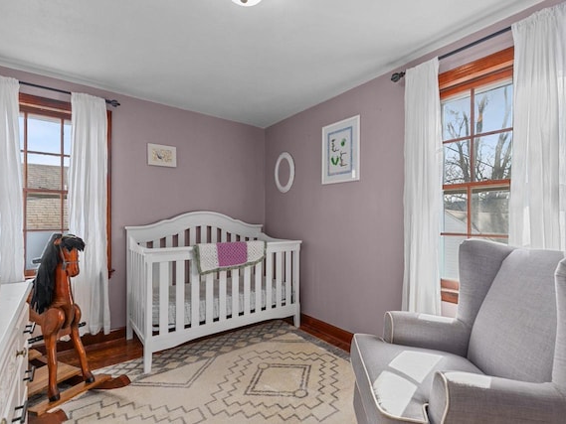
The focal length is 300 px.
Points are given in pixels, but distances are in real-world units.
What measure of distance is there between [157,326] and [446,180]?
2396 millimetres

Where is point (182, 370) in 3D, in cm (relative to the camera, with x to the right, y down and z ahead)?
(-73, 116, 224)

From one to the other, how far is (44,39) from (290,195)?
2331mm

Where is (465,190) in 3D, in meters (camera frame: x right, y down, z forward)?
(1.22, -0.15, 1.98)

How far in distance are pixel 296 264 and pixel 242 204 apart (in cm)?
107

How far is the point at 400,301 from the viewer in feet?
7.44

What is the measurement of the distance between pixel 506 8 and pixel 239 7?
4.83 feet

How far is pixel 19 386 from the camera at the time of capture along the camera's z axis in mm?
1176

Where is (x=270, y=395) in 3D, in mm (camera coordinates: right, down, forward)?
(-78, 1156, 1912)

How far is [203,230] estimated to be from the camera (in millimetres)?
3293

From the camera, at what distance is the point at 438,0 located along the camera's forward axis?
160 cm

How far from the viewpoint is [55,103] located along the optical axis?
259 centimetres

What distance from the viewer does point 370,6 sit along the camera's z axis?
64.8 inches

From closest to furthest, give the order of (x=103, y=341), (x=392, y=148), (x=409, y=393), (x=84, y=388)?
(x=409, y=393), (x=84, y=388), (x=392, y=148), (x=103, y=341)

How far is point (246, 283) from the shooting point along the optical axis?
2.74 m

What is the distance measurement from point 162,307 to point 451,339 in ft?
6.39

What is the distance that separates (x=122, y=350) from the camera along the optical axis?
104 inches

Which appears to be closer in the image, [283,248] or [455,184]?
[455,184]

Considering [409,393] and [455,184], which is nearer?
[409,393]

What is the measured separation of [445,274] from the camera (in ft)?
6.80

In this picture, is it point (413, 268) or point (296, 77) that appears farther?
point (296, 77)

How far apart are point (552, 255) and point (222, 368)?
2.12 m

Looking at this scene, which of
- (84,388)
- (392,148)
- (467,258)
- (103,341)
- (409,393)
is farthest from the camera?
(103,341)
